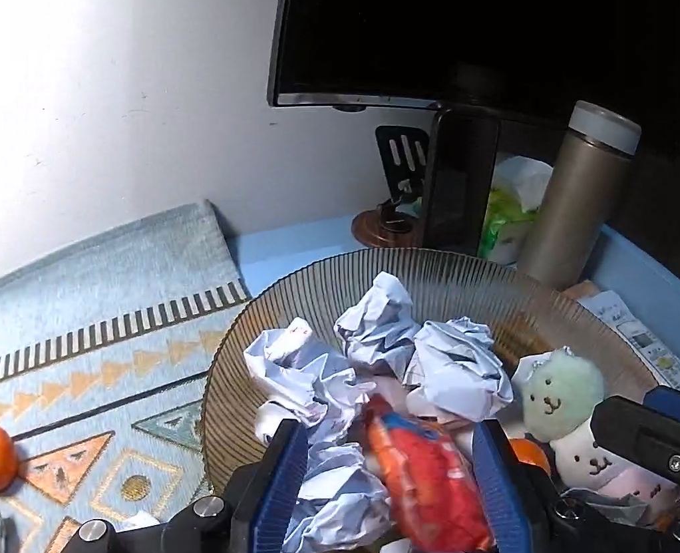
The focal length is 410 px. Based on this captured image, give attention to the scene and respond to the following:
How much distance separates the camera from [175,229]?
364 millimetres

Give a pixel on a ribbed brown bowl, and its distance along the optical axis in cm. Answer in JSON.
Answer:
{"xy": [458, 279], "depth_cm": 29.9}

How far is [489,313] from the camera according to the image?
30.3cm

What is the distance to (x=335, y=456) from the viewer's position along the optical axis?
160mm

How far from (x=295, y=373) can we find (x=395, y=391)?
6.7 cm

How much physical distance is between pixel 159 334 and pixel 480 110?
0.327m

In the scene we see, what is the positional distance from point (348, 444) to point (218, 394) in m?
0.062

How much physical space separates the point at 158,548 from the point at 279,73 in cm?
25.8

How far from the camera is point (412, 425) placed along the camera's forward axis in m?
0.177

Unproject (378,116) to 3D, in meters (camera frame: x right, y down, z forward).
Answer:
(0.038, -0.172, 0.415)

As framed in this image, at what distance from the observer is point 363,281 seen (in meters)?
0.277

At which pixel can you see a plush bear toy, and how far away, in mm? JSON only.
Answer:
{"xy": [564, 392], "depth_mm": 182}

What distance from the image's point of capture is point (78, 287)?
319 millimetres

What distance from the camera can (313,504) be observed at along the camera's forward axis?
0.479 feet

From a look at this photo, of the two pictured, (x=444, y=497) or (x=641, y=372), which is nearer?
(x=444, y=497)

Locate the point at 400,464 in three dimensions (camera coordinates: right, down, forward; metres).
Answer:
(0.024, 0.077, 0.155)

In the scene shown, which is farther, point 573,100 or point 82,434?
point 573,100

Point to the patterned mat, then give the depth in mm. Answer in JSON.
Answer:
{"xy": [125, 346], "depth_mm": 281}

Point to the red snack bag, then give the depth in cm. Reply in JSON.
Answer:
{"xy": [431, 486], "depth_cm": 14.6}

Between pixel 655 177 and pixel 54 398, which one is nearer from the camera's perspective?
pixel 54 398

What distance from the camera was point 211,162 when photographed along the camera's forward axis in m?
0.361

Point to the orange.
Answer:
(527, 454)
